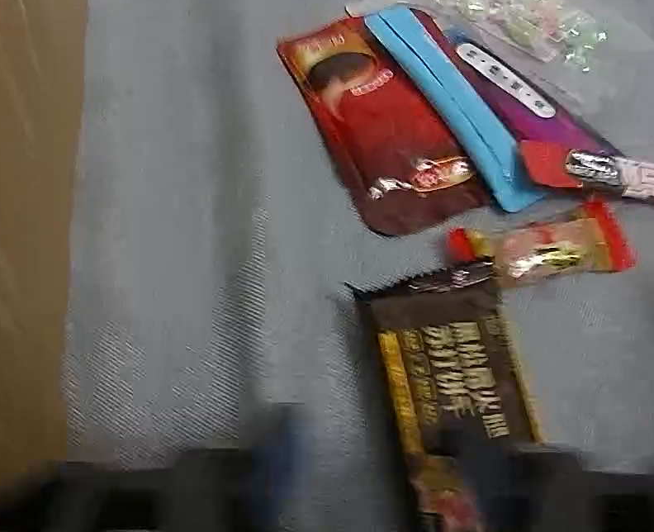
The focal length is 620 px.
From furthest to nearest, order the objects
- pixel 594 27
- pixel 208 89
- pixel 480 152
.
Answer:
pixel 594 27 → pixel 208 89 → pixel 480 152

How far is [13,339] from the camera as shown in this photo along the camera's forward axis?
142mm

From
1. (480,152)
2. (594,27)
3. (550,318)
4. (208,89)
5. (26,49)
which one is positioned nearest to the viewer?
(26,49)

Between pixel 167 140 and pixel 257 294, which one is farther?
pixel 167 140

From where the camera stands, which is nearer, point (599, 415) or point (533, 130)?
point (599, 415)

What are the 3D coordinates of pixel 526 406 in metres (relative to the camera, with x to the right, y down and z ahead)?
(0.057, 0.041, 0.168)

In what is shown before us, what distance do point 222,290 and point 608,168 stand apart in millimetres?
160

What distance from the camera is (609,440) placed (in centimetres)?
17.6

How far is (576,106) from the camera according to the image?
0.262m

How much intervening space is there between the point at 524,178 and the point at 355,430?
12.0cm

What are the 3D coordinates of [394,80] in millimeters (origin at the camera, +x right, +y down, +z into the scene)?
(28, -79, 251)

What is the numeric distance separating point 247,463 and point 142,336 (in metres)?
0.104

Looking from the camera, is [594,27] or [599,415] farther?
[594,27]

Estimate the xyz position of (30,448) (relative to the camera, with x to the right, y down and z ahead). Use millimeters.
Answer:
(-76, 46, 139)

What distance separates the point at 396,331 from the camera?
18.1 centimetres

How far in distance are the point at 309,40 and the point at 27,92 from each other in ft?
0.449

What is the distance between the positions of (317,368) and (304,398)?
11mm

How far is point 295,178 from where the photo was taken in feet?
0.743

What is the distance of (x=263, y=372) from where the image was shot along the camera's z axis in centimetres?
18.3

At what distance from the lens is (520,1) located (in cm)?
30.3

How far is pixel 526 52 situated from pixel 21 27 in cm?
22.6

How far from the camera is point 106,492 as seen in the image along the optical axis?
0.085 meters

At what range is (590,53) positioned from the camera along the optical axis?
0.286m
